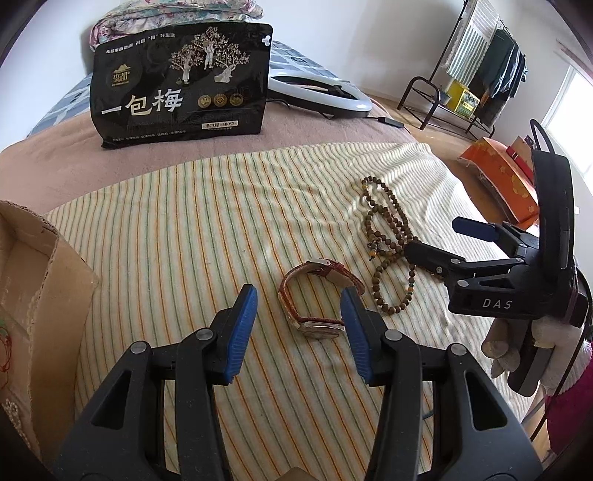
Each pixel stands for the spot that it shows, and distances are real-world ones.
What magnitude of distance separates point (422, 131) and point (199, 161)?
1.77m

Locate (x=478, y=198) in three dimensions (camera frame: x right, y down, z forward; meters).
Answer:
(1.136, -0.220, 1.095)

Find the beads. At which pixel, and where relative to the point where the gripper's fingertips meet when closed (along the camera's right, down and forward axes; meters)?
(386,237), offset (0.088, -0.031, 0.084)

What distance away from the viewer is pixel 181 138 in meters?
0.25

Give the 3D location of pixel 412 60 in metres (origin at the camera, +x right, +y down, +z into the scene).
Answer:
(1.019, -1.533, 1.392)

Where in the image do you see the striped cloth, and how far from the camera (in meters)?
(185, 229), 0.176 meters

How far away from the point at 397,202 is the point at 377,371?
0.23 metres

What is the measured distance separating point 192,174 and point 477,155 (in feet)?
5.58

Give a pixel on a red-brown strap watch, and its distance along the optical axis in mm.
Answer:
(315, 296), 170 mm

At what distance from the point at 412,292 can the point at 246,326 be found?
0.16 meters

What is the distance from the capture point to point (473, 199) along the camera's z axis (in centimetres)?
105.1

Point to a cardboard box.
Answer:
(45, 259)

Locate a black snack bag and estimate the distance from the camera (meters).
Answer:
(182,85), 0.206 meters

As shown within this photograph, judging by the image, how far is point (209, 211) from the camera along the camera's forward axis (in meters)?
0.19

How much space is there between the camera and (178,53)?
0.18 metres

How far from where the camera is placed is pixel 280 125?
0.31m

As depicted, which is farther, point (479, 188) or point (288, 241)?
point (479, 188)

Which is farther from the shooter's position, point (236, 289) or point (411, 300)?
point (411, 300)

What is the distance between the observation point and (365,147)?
0.32 metres

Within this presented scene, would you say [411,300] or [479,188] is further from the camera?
[479,188]

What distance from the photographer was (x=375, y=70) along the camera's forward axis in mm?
1456

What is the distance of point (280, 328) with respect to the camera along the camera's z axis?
15.0cm
